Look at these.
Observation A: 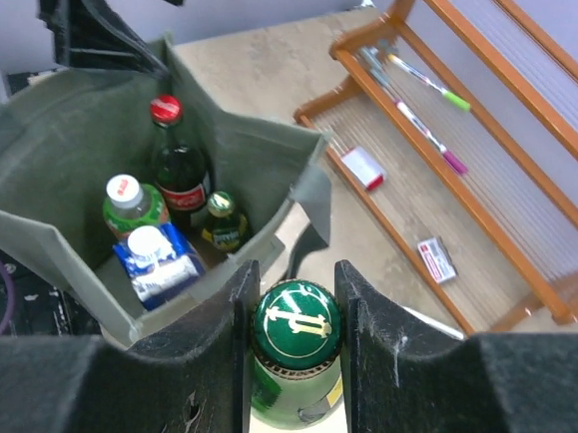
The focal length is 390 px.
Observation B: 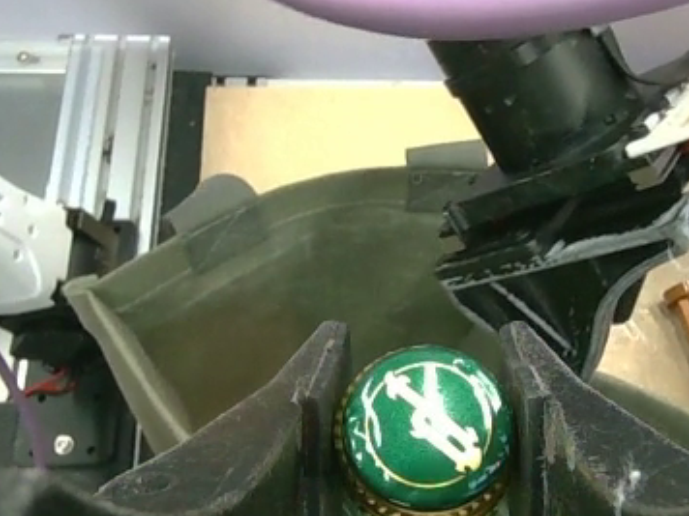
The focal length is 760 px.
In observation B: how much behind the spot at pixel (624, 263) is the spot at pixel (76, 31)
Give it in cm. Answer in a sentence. It's 49.7 centimeters farther away.
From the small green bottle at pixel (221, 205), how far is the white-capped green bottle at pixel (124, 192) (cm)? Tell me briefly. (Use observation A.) Around 9.8 centimeters.
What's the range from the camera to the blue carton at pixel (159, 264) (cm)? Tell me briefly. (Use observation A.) Close to 34.7 centimeters.
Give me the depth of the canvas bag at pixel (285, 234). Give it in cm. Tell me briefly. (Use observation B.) 37.8 centimeters from the camera.
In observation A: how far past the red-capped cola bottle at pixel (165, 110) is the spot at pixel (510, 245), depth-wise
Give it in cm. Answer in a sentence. It's 14.1 centimeters farther away.
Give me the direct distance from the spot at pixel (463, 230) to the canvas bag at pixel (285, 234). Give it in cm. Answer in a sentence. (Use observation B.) I'd say 12.5 centimeters.
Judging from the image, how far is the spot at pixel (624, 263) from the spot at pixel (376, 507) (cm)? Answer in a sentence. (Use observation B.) I get 15.7 centimeters.
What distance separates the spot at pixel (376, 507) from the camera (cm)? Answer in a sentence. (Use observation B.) That's 10.7 centimeters.
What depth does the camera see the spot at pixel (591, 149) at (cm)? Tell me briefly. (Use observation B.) 22.8 centimeters or so.
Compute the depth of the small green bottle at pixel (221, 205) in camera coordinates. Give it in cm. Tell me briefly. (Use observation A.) About 43.2 centimeters from the camera.
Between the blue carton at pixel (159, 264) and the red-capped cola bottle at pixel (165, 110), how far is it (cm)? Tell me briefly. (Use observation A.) About 13.8 centimeters, straight-line.
